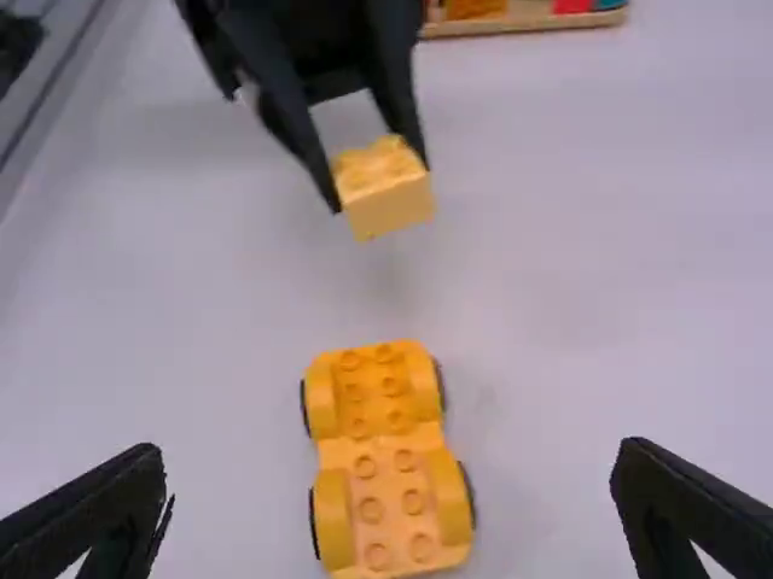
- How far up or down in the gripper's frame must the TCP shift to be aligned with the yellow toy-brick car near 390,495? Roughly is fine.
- The gripper should go 7 cm down.
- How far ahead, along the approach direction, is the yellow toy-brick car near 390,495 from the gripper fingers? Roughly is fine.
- Estimated 6 cm.
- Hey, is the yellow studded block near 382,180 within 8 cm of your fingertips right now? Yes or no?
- no
